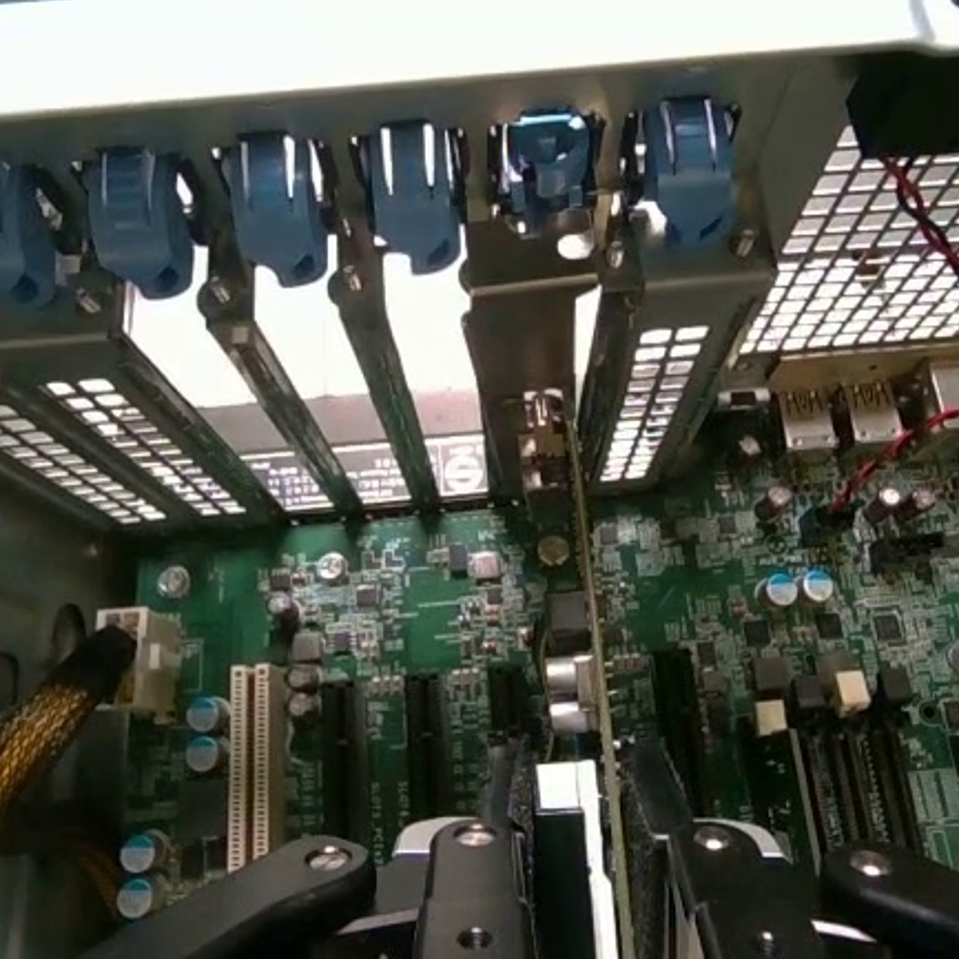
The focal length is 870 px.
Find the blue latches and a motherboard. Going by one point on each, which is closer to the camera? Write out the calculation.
Blue latches: pixel (406, 182), depth ≈ 12.3 cm
Motherboard: pixel (951, 605), depth ≈ 22.2 cm
Comparison: 12.3 < 22.2
Answer: blue latches
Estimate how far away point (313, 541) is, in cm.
23.1
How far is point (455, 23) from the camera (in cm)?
9.9
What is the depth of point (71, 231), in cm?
13.2
